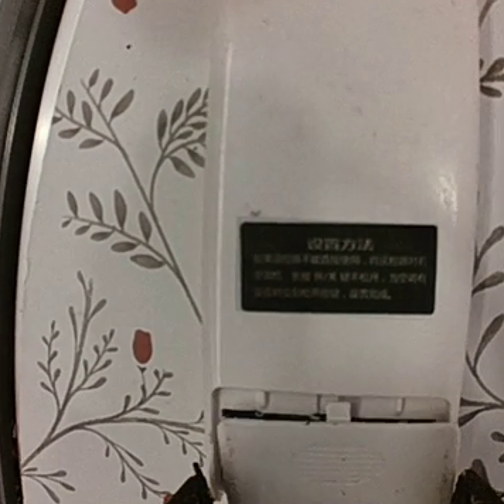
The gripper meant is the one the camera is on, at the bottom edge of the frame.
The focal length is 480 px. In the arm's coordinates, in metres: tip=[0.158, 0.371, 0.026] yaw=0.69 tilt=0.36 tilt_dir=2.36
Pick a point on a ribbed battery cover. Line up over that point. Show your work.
Ribbed battery cover: pixel (337, 483)
Where the gripper would land: (331, 496)
Gap right in the picture ≈ 0.001 m
Gap up in the picture ≈ 0.004 m
Picture right, in the arm's axes = (cos(yaw), sin(yaw)) = (cos(0.69), sin(0.69)) = (0.771, 0.637)
Picture up, in the arm's axes = (-sin(yaw), cos(yaw)) = (-0.637, 0.771)
Move = gap right × picture right + gap up × picture up = 0.001 × (0.771, 0.637) + 0.004 × (-0.637, 0.771) = (-0.002, 0.004) m
New position = tip + move = (0.158, 0.371) + (-0.002, 0.004) = (0.156, 0.375) m
Distance to move = √((-0.002)² + 0.004²) = 0.004 m
Lined up before the move (within 0.02 m)? 0.004 < 0.02, so yes
